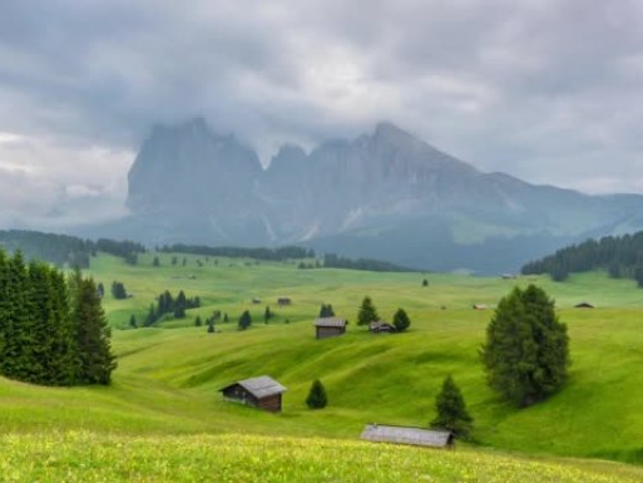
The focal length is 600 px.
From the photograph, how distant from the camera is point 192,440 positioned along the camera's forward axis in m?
29.0

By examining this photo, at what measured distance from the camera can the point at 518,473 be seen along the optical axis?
89.1 feet

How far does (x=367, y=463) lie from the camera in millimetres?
23499

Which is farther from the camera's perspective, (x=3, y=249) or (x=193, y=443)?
(x=3, y=249)

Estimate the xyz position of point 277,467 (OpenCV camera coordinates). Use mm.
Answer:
(-1537, 7813, 20725)

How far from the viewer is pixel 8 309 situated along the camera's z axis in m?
68.5

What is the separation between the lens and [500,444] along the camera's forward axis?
72569 mm

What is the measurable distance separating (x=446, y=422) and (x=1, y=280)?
55.6 metres

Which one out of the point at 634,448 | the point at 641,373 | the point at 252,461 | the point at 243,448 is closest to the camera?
the point at 252,461

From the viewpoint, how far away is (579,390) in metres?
80.5

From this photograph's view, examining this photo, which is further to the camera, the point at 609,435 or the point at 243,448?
the point at 609,435

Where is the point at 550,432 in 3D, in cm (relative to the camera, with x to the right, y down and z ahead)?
(2716, 2266, 7335)

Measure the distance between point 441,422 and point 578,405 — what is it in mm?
18513

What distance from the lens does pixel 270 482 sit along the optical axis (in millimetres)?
18606

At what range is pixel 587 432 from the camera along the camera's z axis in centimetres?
7087

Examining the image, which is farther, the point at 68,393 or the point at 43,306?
the point at 43,306

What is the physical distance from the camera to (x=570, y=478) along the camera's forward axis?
1116 inches

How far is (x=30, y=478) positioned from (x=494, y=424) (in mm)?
72534

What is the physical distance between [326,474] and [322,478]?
39cm

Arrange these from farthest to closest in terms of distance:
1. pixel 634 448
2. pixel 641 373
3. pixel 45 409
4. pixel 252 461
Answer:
pixel 641 373, pixel 634 448, pixel 45 409, pixel 252 461

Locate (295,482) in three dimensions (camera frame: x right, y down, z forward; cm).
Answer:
(-84, 753, 1875)

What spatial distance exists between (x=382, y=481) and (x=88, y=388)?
61875mm

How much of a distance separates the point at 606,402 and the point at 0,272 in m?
74.7
